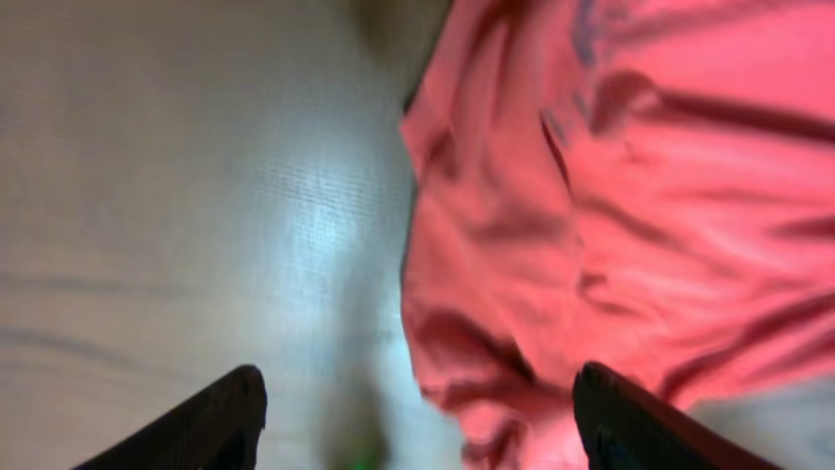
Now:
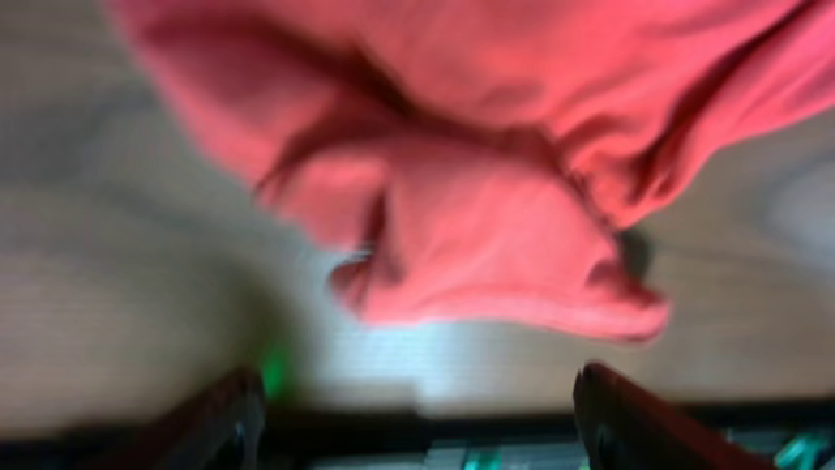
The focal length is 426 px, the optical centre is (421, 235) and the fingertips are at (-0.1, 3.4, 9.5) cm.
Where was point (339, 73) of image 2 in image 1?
[502, 359]
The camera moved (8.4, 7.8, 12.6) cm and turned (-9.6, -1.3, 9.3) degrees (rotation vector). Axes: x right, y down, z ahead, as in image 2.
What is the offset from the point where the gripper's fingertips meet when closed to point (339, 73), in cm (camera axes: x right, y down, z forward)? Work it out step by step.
Match in image 1: (502, 359)
Lens distortion: small
With the camera's turn undone = (502, 359) rotated by (9.6, 1.3, -9.3) degrees = (522, 270)
Parallax in y = 270 − 73 = 197 px
Pixels from centre = 270 − 235 = 35 px
Depth = (focal length × move down − pixels from centre × move ahead) / parallax = (426 × 7.8 − 35 × 12.6) / 197 = (3322.8 − 441) / 197 = 2881.8 / 197 = 14.6 cm
Right of the camera = (x − centre x) × depth / focal length = (339 − 421) × 14.6 / 426 = -2.8 cm
Down from the camera = (y − centre y) × depth / focal length = (73 − 235) × 14.6 / 426 = -5.6 cm
Offset = (right, down, depth) − fingertips = (-2.8, -5.6, 14.6) − (-0.1, 3.4, 9.5) = (-2.7, -9.0, 5.1) cm
Between the fingers? no
